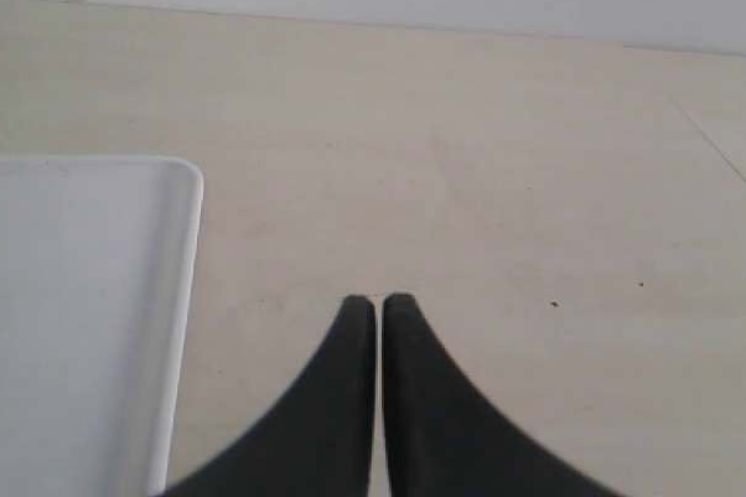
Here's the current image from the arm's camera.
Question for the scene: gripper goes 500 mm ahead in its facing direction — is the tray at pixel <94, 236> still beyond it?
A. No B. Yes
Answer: A.
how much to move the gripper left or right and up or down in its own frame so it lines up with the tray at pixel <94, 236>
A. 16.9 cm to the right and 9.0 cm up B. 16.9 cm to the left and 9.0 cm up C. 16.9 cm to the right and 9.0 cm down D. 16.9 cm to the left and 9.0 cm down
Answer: D.
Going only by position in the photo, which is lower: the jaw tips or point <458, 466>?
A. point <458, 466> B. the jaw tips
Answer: A.
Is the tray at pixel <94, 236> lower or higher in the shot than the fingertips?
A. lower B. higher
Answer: B.
